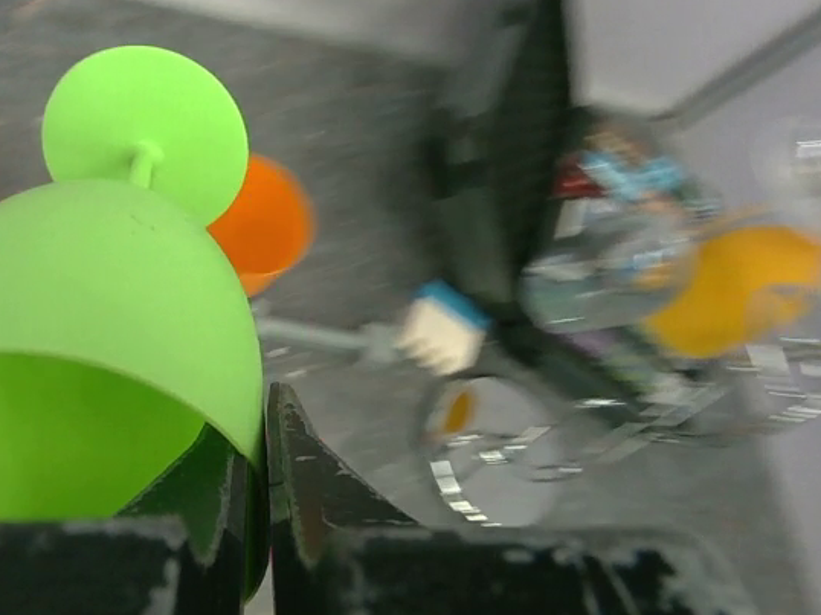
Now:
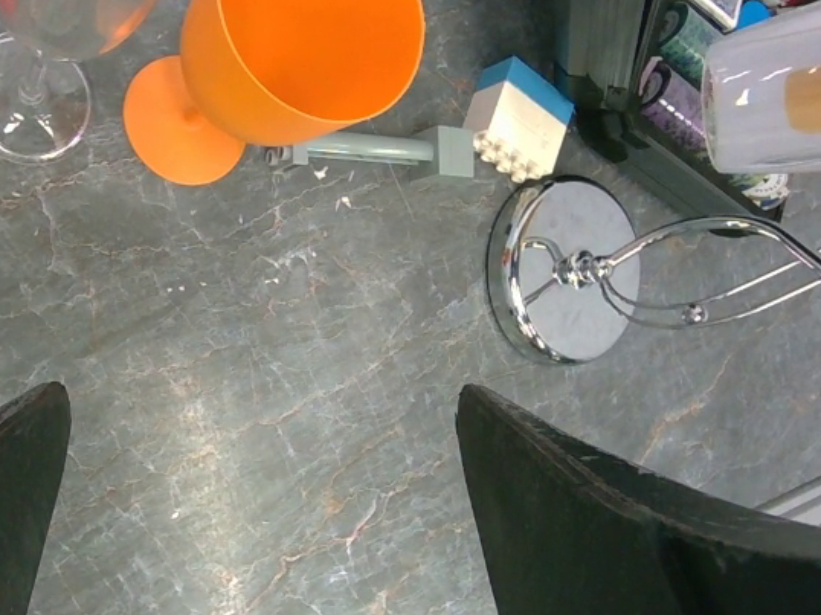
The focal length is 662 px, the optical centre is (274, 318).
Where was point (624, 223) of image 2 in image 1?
[540, 415]
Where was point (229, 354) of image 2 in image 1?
hidden
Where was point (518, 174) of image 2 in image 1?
[443, 368]
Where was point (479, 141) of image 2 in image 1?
[410, 339]
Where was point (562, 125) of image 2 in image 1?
[481, 334]
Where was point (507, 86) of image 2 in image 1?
[432, 300]
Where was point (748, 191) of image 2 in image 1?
[642, 398]
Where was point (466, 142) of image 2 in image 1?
[398, 339]
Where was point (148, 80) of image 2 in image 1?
hidden
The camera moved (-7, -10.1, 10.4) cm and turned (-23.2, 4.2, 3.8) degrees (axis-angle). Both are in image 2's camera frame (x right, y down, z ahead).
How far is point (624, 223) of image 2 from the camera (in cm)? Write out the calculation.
Same point in image 1: (540, 415)
Lens distortion: small
Corrected for the turn = (540, 415) rotated by (23.2, -4.2, -3.8) degrees = (488, 127)
Shift in x = 488 - 624 = -136 px
Pixels from centre = 488 - 274 = 214 px
Depth = (focal length × move right - pixels from centre × move ahead) / shift = (662 × (-7) - 214 × 10.4) / (-136) = (-4634 - 2225.6) / (-136) = -6859.6 / (-136) = 50.4 cm
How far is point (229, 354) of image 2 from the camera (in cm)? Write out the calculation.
Same point in image 1: hidden, so can't triangulate
Depth ≈ 39.7 cm
